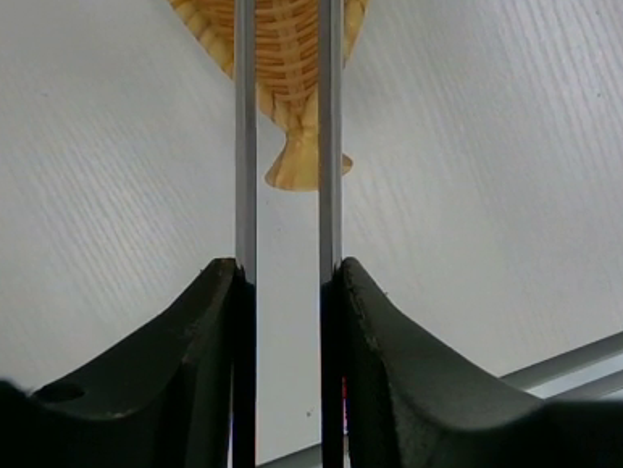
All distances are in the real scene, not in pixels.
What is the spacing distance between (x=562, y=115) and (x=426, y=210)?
0.233 feet

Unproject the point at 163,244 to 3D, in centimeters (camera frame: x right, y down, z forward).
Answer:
(-7.0, 0.5, 29.5)

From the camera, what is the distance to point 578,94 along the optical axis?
0.271 meters

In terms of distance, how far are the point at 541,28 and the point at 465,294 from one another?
124mm

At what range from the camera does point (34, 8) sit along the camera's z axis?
0.846 feet

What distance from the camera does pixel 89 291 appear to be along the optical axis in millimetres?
304

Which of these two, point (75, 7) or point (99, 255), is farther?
point (99, 255)

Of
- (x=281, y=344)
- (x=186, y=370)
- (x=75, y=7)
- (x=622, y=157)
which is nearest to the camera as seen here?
(x=186, y=370)

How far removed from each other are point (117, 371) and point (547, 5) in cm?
24.3

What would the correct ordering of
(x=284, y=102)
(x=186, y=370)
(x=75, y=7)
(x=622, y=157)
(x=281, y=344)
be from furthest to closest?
(x=281, y=344) > (x=622, y=157) > (x=75, y=7) > (x=284, y=102) > (x=186, y=370)

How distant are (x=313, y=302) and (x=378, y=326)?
0.672 ft

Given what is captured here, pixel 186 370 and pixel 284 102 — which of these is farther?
pixel 284 102

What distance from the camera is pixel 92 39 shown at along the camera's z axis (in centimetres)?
26.2

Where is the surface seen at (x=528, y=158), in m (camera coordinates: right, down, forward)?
(0.096, -0.033, 0.281)

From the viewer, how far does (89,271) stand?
0.300 m

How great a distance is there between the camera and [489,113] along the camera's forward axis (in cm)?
27.4

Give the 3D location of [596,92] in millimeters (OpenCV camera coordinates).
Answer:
(122, -61, 271)

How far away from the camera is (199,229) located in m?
0.293

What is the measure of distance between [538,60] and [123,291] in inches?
8.50

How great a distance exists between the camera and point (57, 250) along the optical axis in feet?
0.973

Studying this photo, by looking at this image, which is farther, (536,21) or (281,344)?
(281,344)

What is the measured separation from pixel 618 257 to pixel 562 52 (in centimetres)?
10.0

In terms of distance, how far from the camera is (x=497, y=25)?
0.857 feet
